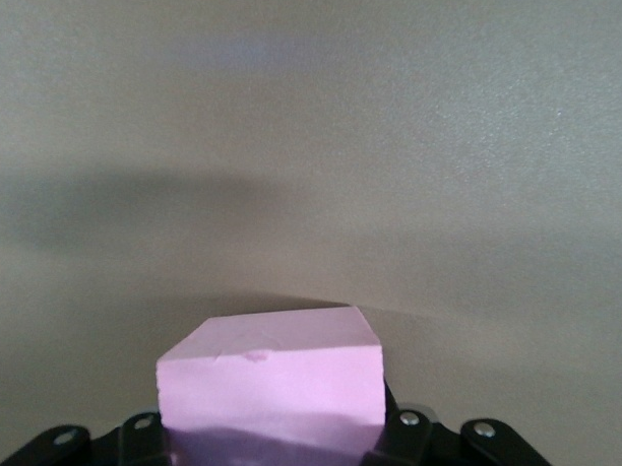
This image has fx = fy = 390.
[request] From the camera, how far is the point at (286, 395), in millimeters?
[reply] approximately 106 mm
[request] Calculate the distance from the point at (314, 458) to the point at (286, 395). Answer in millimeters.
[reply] approximately 20 mm
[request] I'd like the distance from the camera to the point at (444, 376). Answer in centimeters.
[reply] approximately 17.0 cm
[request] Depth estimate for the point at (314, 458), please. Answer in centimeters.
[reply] approximately 10.8 cm
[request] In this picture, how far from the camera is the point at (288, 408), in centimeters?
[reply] approximately 10.7 cm
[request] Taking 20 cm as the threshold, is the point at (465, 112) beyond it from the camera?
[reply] no
